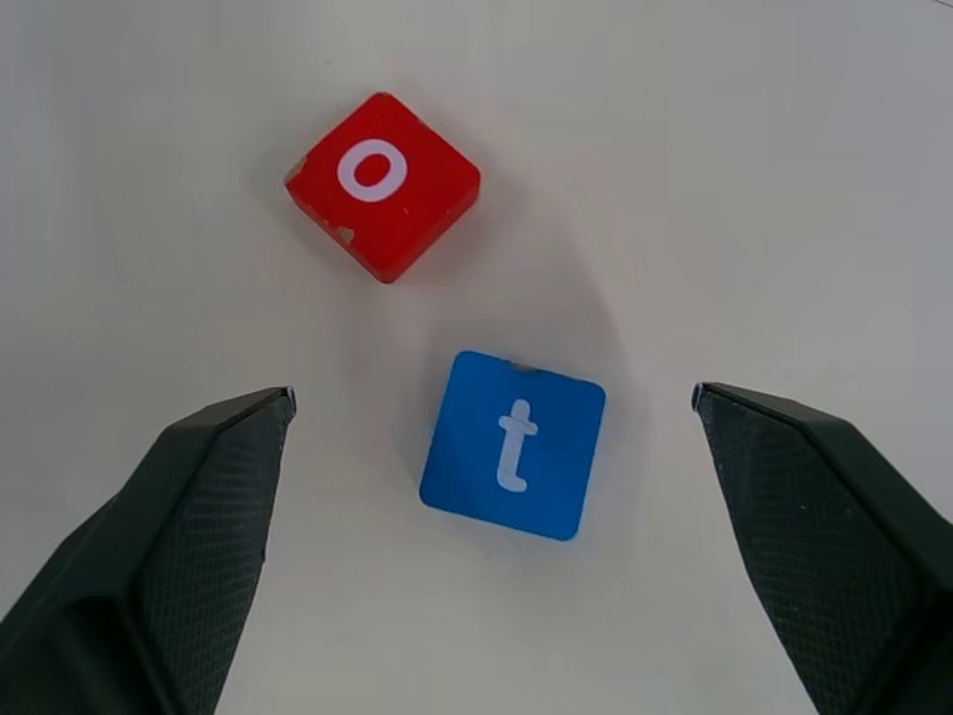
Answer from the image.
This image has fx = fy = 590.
The width across the small blue square tile @ (517, 428) works out to 3.2 centimeters.
In this image, the depth of the small blue square tile @ (517, 428) is roughly 12.0 centimeters.
